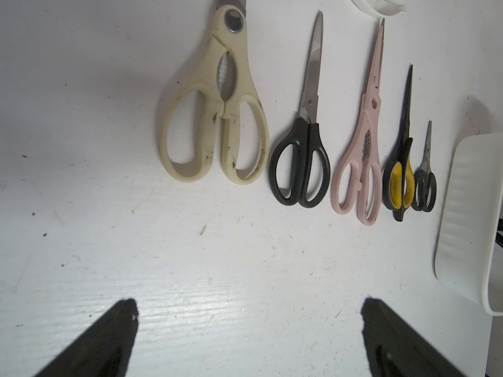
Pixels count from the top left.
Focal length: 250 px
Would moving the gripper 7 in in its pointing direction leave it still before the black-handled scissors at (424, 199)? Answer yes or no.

yes

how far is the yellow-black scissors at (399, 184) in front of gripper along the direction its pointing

7.7 in

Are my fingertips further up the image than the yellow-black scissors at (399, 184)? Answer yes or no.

no

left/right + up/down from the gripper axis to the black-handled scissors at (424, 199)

right by 9.3 in, down by 4.0 in

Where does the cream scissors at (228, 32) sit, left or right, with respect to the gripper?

left

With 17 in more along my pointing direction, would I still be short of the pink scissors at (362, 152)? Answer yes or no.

no

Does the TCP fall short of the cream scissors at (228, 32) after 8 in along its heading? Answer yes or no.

no

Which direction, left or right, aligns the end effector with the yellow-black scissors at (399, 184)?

right

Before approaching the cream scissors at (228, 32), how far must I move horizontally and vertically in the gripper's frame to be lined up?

left by 0.6 in, up by 3.5 in

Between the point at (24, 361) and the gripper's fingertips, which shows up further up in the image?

the gripper's fingertips

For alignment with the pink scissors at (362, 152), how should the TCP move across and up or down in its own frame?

right by 4.8 in, down by 0.9 in

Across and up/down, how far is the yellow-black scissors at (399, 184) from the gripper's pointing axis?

right by 7.0 in, down by 2.5 in

